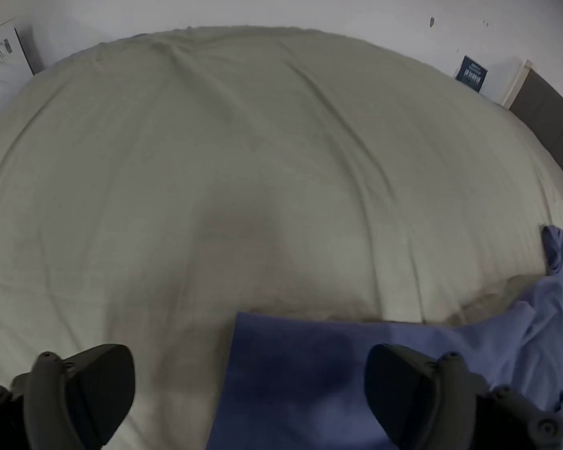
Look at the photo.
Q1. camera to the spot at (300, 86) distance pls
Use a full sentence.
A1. The spot at (300, 86) is at a depth of 23.7 cm.

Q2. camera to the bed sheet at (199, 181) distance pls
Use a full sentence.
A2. The bed sheet at (199, 181) is at a depth of 14.3 cm.

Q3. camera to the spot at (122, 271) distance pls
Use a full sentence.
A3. The spot at (122, 271) is at a depth of 10.5 cm.

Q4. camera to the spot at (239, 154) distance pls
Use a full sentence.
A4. The spot at (239, 154) is at a depth of 16.0 cm.

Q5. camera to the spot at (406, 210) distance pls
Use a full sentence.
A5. The spot at (406, 210) is at a depth of 15.5 cm.

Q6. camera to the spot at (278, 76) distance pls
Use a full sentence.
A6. The spot at (278, 76) is at a depth of 24.8 cm.

